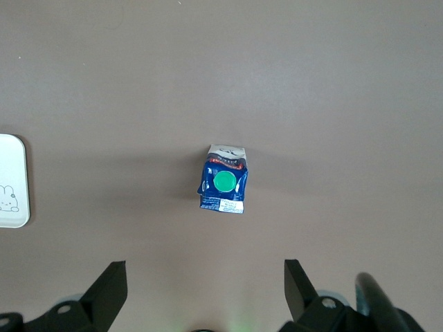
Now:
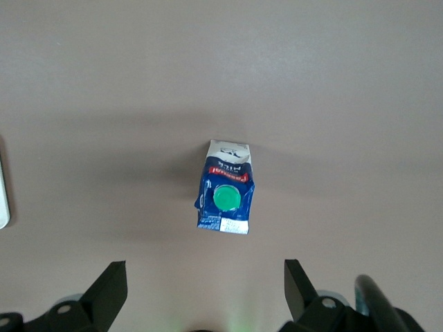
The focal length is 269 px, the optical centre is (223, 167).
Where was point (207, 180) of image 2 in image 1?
[208, 167]
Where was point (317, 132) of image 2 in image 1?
[304, 137]
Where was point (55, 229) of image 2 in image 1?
[68, 228]
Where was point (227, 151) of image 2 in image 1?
[225, 150]
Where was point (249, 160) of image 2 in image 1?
[244, 157]
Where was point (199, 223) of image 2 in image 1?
[202, 203]
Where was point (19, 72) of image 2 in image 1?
[49, 87]
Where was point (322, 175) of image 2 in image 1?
[310, 175]
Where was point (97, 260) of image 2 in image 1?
[105, 258]
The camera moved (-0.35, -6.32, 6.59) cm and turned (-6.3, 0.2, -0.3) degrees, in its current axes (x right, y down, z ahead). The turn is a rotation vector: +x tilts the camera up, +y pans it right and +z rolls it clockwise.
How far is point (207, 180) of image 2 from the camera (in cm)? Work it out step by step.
Match in image 1: (208, 167)
Lens distortion: small
Corrected for the turn = (208, 167) rotated by (6.3, -0.2, 0.3) degrees = (207, 137)
Parallax in y = 137 - 180 = -43 px
Pixels from centre = 137 - 167 = -30 px
Depth = (focal length × move down - pixels from centre × move ahead) / parallax = (269 × (-6.32) - (-30) × 6.59) / (-43) = (-1700.08 - (-197.7)) / (-43) = -1502.38 / (-43) = 34.9 cm
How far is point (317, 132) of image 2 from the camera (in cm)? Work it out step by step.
Match in image 1: (304, 137)
Lens distortion: small
Corrected for the turn = (304, 137) rotated by (6.3, -0.2, 0.3) degrees = (305, 107)
Parallax in y = 107 - 132 = -25 px
Pixels from centre = 107 - 167 = -60 px
Depth = (focal length × move down - pixels from centre × move ahead) / parallax = (269 × (-6.32) - (-60) × 6.59) / (-25) = (-1700.08 - (-395.4)) / (-25) = -1304.68 / (-25) = 52.2 cm
